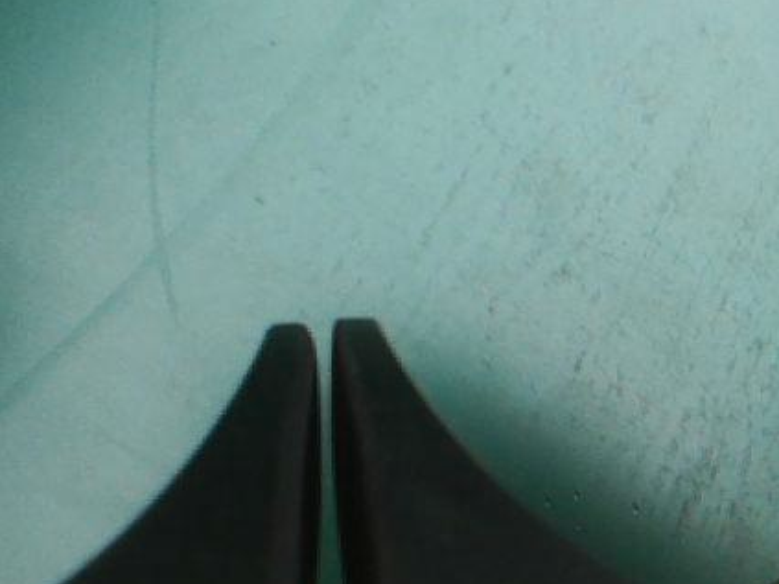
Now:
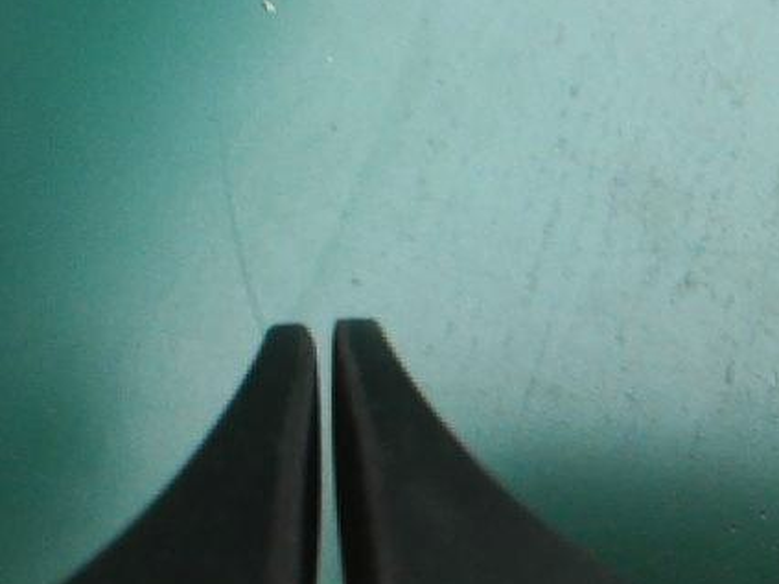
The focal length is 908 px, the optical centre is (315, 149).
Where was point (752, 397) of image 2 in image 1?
[593, 388]
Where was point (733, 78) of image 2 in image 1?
[650, 94]
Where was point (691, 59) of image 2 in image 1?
[618, 66]
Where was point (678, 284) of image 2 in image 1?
[554, 272]
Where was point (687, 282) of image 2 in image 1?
[563, 272]
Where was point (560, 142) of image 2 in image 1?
[482, 114]
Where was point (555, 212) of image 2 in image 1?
[461, 179]
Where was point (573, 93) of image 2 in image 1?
[506, 69]
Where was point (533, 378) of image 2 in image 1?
[403, 329]
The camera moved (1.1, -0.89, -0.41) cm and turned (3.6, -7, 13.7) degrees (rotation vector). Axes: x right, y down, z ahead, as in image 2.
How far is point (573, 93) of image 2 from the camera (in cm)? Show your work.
Match in image 1: (506, 69)
Lens distortion: small
Without the rotation = (506, 69) rotated by (-3.6, 7, -13.7) degrees = (605, 67)
Parallax in x = 605 - 573 = 32 px
Pixels from centre = 605 - 315 = 290 px
Depth = (focal length * move right - pixels from centre * move ahead) / parallax = (908 * 1.1 - 290 * (-0.41)) / 32 = (998.8 - (-118.9)) / 32 = 1117.7 / 32 = 34.9 cm
